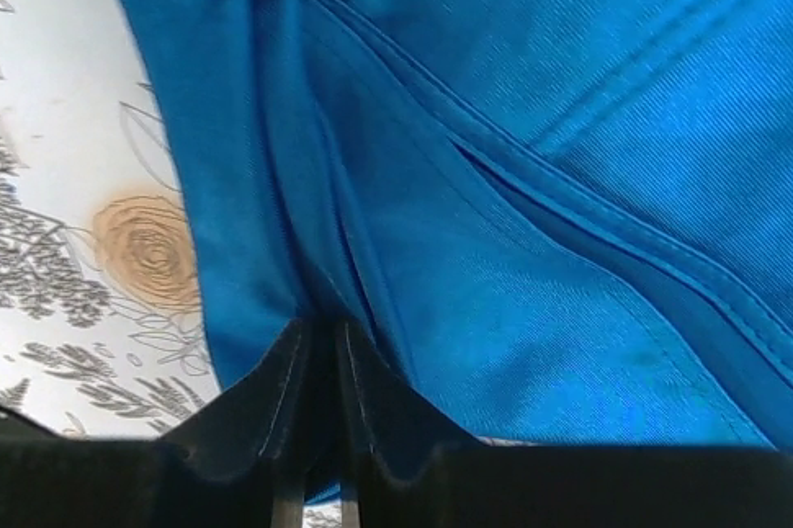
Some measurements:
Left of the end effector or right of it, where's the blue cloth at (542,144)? Right.
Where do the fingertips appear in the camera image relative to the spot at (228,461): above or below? Above.
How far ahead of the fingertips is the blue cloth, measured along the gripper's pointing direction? Approx. 2.1 cm.
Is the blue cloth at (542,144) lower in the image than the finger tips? No.
